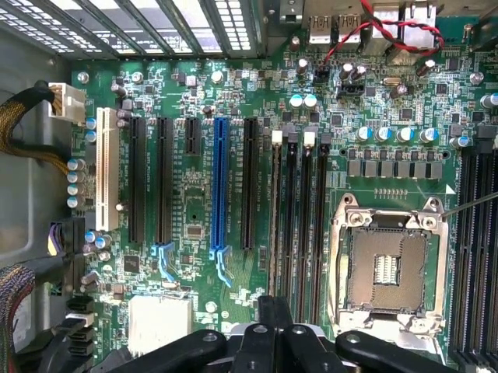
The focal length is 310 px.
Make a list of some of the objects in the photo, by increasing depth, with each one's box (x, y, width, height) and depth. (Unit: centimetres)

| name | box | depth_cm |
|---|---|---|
| cylindrical capacitor | [416, 59, 20, 18] | 19.0 |
| cylindrical capacitor | [480, 93, 18, 16] | 19.3 |
| cylindrical capacitor | [390, 84, 18, 15] | 19.3 |
| cylindrical capacitor | [449, 136, 20, 13] | 19.4 |
| cylindrical capacitor | [350, 65, 16, 16] | 19.5 |
| cylindrical capacitor | [419, 128, 20, 15] | 19.6 |
| cylindrical capacitor | [339, 63, 14, 17] | 19.6 |
| cylindrical capacitor | [396, 127, 19, 15] | 19.8 |
| cylindrical capacitor | [296, 58, 13, 17] | 19.8 |
| cylindrical capacitor | [375, 127, 16, 15] | 19.9 |
| cylindrical capacitor | [356, 126, 16, 16] | 20.0 |
| cylindrical capacitor | [303, 94, 14, 16] | 20.2 |
| cylindrical capacitor | [289, 94, 14, 15] | 20.3 |
| black pcie slot | [240, 118, 19, 131] | 20.7 |
| white pci slot | [95, 107, 24, 125] | 21.0 |
| blue pcie slot | [209, 117, 22, 170] | 21.1 |
| black pcie slot | [156, 118, 18, 126] | 21.2 |
| black pcie slot | [309, 145, 20, 180] | 21.3 |
| cylindrical capacitor | [110, 83, 17, 14] | 21.6 |
| black ram slot | [128, 117, 18, 126] | 21.7 |

